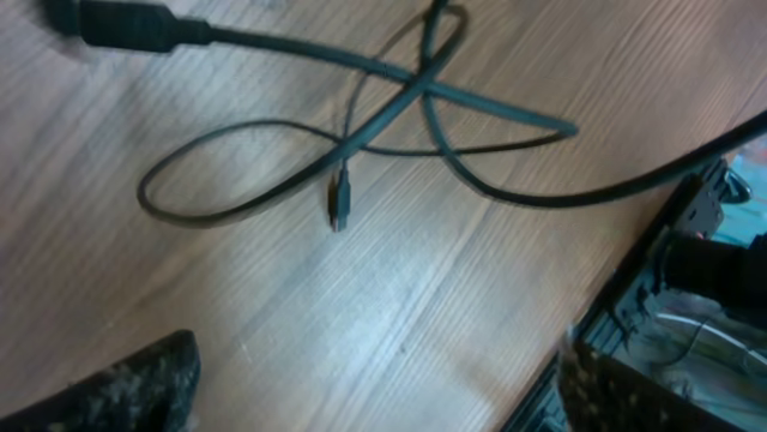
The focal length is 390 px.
claw tip to the small connector at 339,193 distance - 21.4 centimeters
